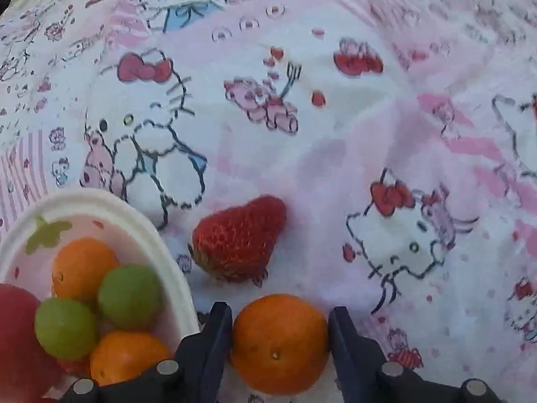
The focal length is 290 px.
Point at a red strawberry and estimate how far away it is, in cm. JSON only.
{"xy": [237, 239], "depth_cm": 11.9}
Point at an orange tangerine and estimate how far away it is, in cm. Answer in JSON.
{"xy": [279, 342], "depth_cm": 10.3}
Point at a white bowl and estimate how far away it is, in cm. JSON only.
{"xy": [121, 210], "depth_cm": 13.7}
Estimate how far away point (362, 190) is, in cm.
13.7
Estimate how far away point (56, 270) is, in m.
0.122
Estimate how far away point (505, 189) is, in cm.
12.2
